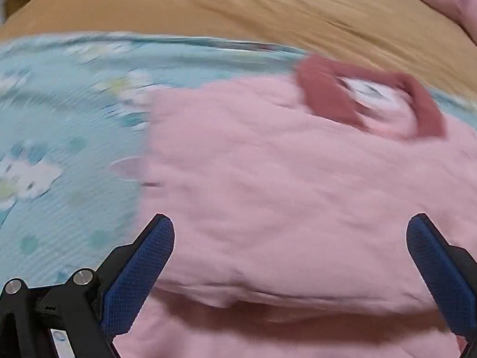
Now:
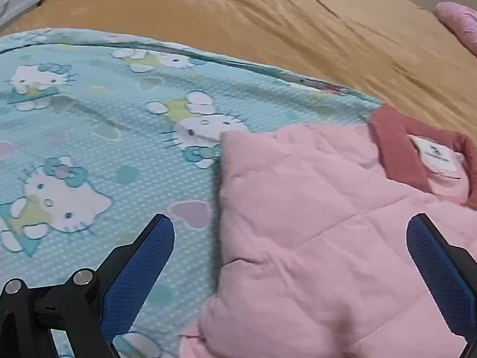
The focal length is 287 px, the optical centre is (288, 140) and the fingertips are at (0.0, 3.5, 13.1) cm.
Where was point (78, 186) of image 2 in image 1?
[38, 161]
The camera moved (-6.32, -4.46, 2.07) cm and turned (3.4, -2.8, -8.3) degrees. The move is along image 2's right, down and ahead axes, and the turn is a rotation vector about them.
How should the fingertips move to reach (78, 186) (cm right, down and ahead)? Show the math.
In image 1: (38, 161)
Lens distortion: too large to triangulate
Depth by eye ≈ 21.0 cm
Right of the camera ≈ -19.3 cm
Down from the camera ≈ 4.3 cm
Offset = (right, down, depth) − fingertips = (-19.3, 4.3, 21.0) − (0.0, 3.5, 13.1) = (-19.3, 0.8, 7.9) cm
If I closed now, would that point be between the fingertips? no
